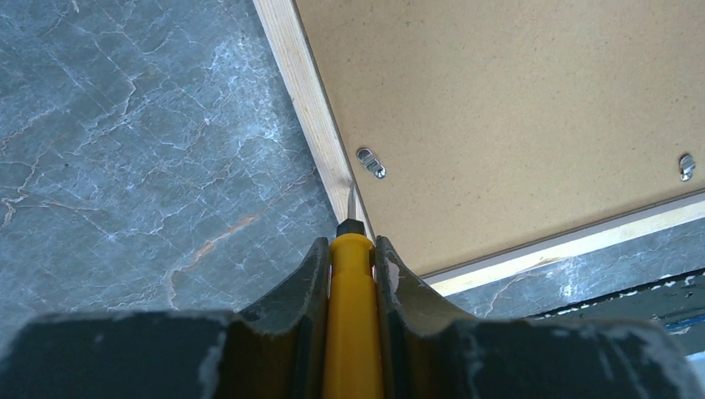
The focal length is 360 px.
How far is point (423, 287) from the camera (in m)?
0.091
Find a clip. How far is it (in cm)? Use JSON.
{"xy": [372, 163], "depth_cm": 20.3}
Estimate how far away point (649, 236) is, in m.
0.275
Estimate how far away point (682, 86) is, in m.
0.202
